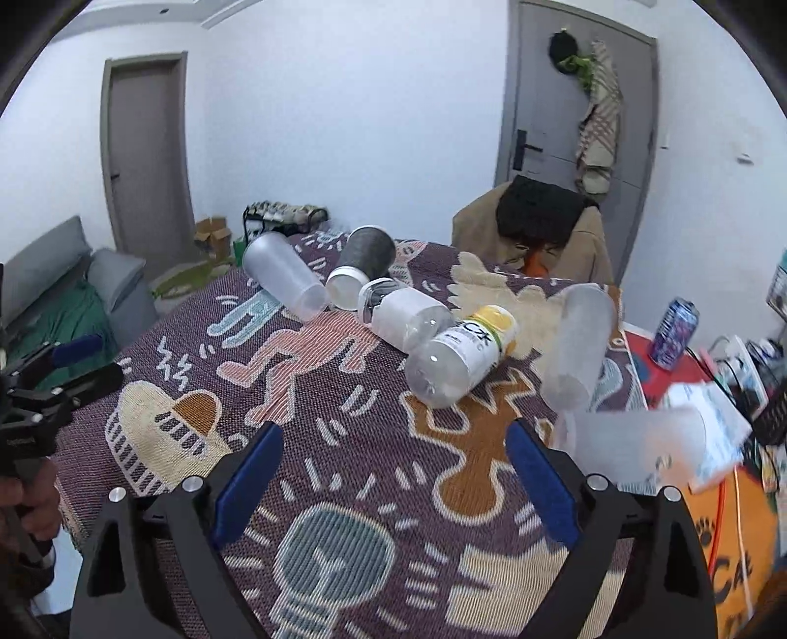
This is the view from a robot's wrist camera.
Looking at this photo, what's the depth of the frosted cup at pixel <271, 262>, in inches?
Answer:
Maybe 15.7 in.
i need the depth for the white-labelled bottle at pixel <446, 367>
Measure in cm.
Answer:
Roughly 26.5 cm.
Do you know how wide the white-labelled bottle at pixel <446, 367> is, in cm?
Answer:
Looks like 5.8 cm.
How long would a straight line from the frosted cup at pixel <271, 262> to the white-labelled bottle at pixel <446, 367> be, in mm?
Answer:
290 mm or so.
